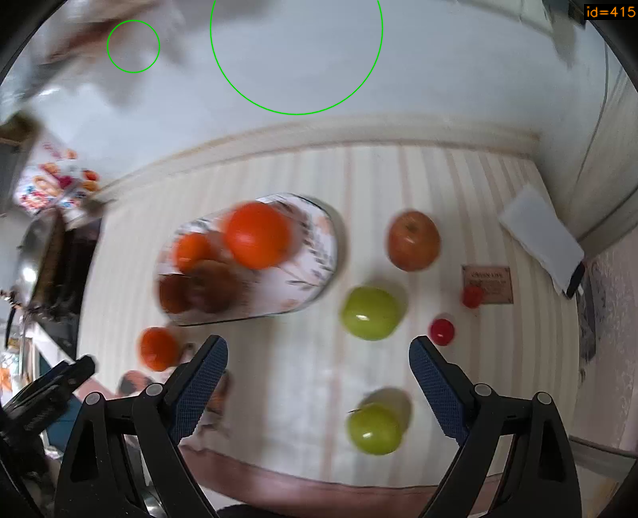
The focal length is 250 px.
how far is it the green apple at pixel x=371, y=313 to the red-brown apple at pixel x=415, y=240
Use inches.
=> roughly 3.3 inches
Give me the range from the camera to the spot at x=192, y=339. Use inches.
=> roughly 12.1 inches
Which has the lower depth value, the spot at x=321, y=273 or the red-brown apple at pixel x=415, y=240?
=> the red-brown apple at pixel x=415, y=240
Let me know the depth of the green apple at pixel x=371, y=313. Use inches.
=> roughly 9.0 inches
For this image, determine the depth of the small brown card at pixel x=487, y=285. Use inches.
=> roughly 9.8 inches
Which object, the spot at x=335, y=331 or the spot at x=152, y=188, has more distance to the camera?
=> the spot at x=152, y=188
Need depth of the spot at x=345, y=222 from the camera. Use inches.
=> roughly 12.4 inches
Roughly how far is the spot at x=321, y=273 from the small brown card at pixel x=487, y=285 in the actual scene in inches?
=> roughly 8.0 inches
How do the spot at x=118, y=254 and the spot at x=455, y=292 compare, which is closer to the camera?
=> the spot at x=455, y=292
